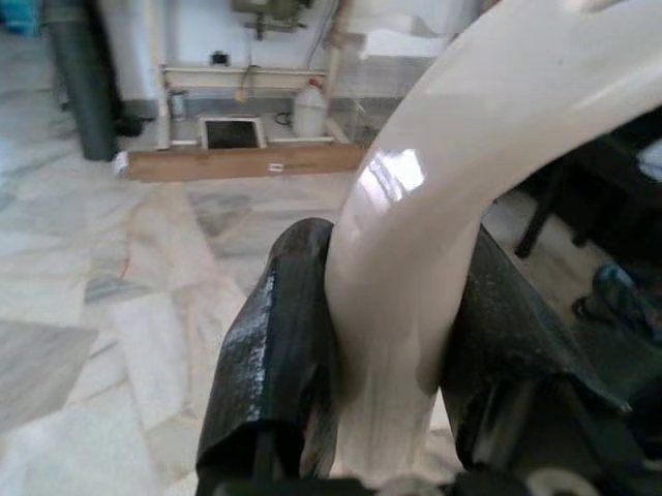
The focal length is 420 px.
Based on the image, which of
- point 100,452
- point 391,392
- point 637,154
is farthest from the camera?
point 637,154

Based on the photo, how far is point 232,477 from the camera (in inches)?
3.13

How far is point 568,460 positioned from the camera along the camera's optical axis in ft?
0.272

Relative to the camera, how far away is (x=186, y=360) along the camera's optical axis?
0.939 metres

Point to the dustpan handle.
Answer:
(454, 185)

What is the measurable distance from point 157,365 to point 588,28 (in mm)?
1002

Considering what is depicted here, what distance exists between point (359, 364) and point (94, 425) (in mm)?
940

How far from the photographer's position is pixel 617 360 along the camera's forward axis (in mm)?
856

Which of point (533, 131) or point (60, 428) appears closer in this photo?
point (533, 131)

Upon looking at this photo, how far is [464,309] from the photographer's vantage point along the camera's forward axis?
0.223ft

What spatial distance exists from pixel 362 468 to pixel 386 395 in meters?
0.027

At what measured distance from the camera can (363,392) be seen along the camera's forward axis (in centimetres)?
7.5

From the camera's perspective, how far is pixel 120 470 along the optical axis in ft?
2.489

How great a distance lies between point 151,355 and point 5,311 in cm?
38.5

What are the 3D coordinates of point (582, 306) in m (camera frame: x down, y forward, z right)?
(0.144, 0.954, 0.574)

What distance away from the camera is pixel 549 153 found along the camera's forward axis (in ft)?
0.259

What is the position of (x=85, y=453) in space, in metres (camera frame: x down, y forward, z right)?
(0.391, 0.777, -0.460)

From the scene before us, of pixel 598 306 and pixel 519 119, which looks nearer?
pixel 519 119
